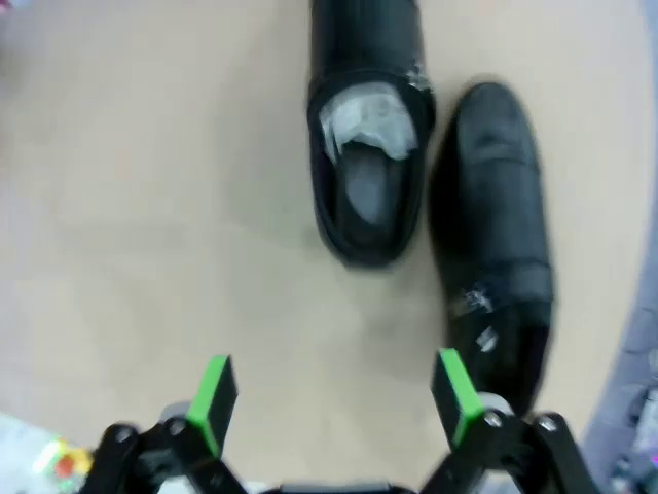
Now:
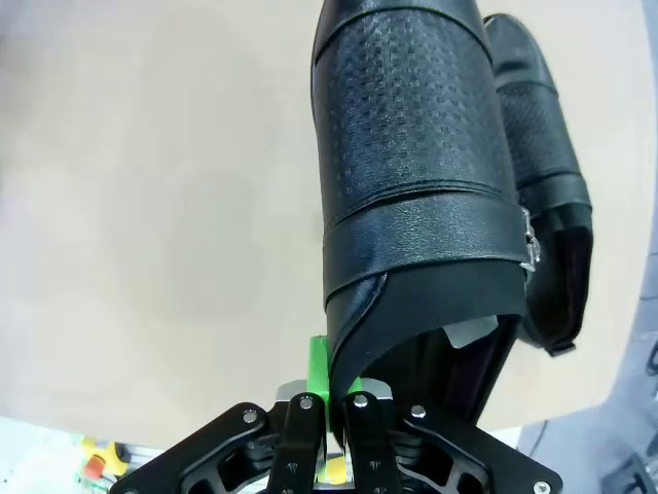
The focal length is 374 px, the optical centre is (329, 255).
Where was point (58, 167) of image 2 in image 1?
[49, 189]
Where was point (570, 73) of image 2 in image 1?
[561, 145]
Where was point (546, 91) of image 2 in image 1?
[528, 170]
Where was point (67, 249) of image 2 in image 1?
[53, 268]
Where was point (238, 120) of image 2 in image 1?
[217, 171]
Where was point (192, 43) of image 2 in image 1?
[181, 87]
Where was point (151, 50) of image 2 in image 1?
[142, 89]
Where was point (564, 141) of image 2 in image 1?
[538, 225]
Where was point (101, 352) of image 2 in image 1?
[77, 366]
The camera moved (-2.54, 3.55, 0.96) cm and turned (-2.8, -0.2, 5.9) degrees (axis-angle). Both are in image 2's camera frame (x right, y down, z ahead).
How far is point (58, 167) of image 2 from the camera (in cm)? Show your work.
Match in image 1: (49, 189)
Lens distortion: too large to triangulate
Depth by eye ≈ 30.0 cm
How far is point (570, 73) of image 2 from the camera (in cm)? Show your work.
Match in image 1: (561, 145)
Lens distortion: too large to triangulate
Depth by eye ≈ 26.9 cm
